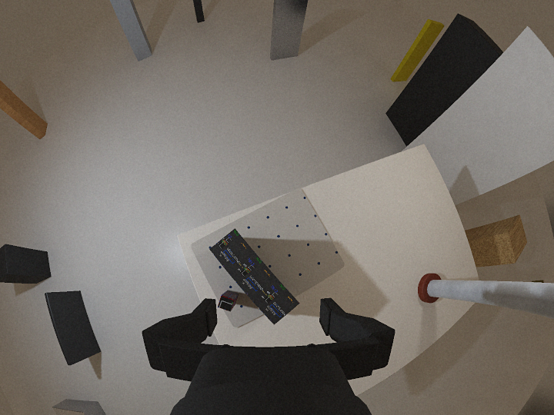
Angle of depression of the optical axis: 75 degrees
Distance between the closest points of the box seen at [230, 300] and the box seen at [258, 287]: 0.032m
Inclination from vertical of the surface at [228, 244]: 90 degrees
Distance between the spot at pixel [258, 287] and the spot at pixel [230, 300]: 0.080m
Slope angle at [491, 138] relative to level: 90 degrees
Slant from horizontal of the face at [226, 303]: 0 degrees
